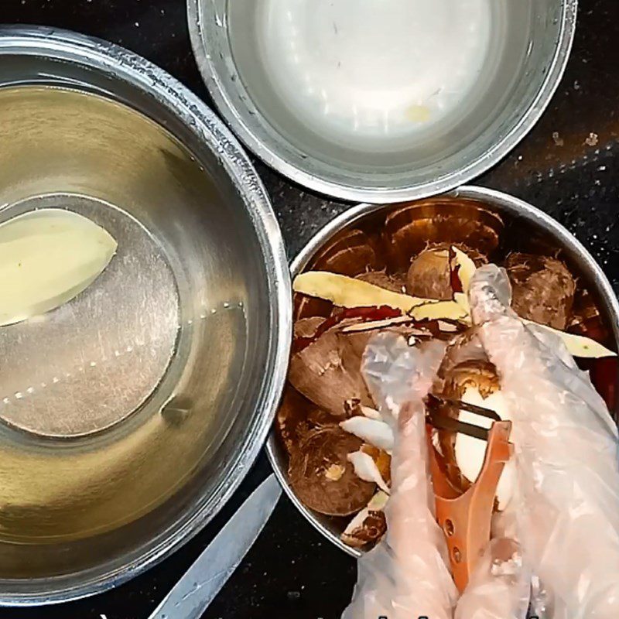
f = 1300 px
Measured point to point, the orange vegetable peeler @ (475, 500) and the taro peel strip @ (371, 295) are 6.6 inches apart.
Along the camera's viewing axis, the orange vegetable peeler @ (475, 500) is 31.0 inches out.
Looking through the camera, the spot at pixel (230, 176) is about 30.2 inches away.
The segment joining the spot at pixel (353, 285) and the spot at pixel (340, 437) has a length of 4.1 inches.
In camera coordinates, the taro peel strip @ (371, 295) has a depth of 34.8 inches.
In this image, the depth of the spot at pixel (353, 285) is roughly 34.7 inches.
In camera coordinates, the spot at pixel (16, 411) has a depth of 36.1 inches.
In camera coordinates, the spot at pixel (340, 437) has a depth of 34.8 inches.
